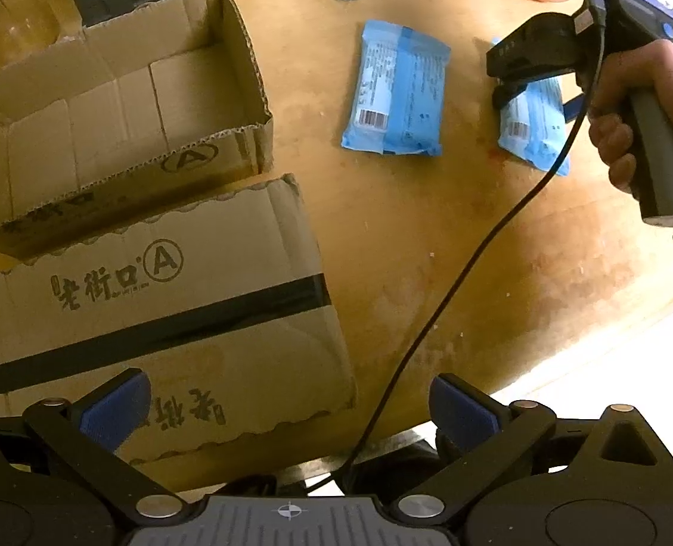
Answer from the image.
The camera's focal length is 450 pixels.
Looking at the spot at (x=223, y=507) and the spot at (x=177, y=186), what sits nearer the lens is the spot at (x=223, y=507).
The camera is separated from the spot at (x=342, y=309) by 31.8 centimeters.
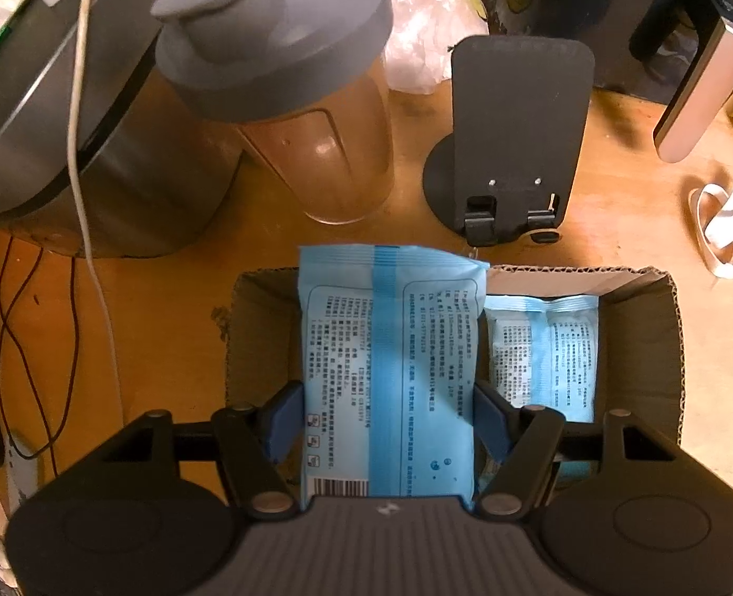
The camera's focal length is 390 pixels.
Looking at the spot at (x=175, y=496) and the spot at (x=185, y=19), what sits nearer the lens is the spot at (x=175, y=496).
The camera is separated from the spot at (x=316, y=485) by 12.6 centimeters.
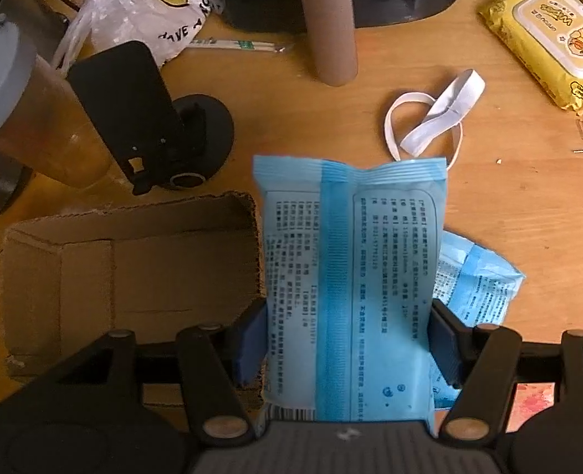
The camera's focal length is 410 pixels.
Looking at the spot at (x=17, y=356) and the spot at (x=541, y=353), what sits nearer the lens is the spot at (x=541, y=353).
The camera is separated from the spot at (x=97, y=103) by 24.8 centimeters.
